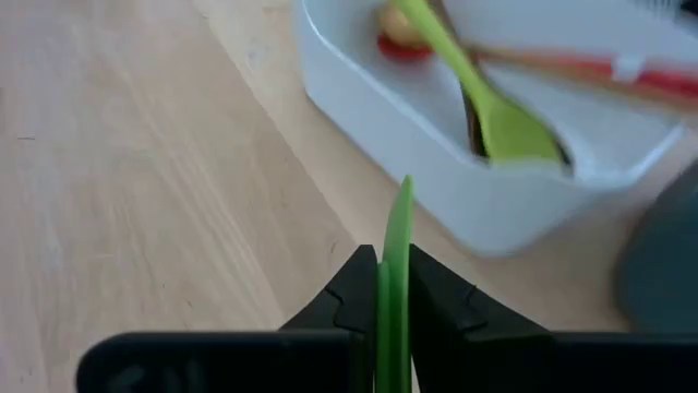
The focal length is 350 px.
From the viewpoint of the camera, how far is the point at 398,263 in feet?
0.298

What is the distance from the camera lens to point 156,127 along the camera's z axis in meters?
0.220

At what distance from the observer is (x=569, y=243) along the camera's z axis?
0.197m

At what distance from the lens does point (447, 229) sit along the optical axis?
0.625 ft

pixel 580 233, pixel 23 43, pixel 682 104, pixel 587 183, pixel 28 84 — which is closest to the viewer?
pixel 587 183

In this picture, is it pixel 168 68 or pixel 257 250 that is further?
pixel 168 68

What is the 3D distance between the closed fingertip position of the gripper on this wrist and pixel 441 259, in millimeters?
86

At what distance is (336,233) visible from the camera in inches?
7.43

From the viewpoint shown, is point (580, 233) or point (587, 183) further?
point (580, 233)

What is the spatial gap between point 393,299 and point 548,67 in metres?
0.151

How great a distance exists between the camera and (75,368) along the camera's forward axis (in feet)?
0.476

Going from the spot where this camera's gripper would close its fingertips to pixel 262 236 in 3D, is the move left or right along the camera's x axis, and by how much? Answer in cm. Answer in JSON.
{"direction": "left", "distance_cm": 5.7}

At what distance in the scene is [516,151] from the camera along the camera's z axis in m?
0.192

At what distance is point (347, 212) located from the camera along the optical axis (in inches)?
7.74

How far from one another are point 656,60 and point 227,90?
0.824ft

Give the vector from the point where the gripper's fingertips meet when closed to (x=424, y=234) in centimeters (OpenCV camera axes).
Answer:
(2.9, 0.0, 8.4)

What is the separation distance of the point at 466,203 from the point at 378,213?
52 millimetres

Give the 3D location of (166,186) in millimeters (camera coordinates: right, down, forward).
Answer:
(-103, -8, 197)

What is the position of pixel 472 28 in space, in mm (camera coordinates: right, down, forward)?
(88, -123, 254)

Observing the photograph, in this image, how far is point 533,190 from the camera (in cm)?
13.1

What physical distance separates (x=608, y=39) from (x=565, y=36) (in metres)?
0.023

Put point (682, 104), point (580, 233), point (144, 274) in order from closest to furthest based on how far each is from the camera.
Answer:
point (682, 104) < point (144, 274) < point (580, 233)

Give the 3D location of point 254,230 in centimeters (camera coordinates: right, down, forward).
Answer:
(-5.1, 1.6, 18.6)

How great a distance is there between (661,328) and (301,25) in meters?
0.234

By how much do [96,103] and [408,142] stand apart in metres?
0.203

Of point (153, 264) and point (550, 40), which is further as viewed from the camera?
point (550, 40)

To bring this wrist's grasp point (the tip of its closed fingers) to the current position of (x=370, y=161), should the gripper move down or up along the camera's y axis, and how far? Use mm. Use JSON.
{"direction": "up", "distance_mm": 42}
